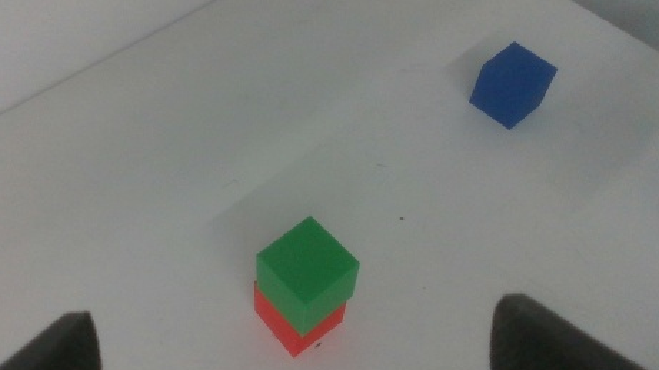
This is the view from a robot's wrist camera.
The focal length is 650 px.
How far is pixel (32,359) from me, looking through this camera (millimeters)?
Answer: Approximately 94 mm.
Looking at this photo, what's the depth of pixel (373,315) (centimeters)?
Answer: Approximately 52.6 cm.
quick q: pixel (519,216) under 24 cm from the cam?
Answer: Nope.
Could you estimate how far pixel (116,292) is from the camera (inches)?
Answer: Approximately 20.8 in.
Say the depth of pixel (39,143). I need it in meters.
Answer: Approximately 0.624 m.
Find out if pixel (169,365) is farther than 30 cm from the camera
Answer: Yep.
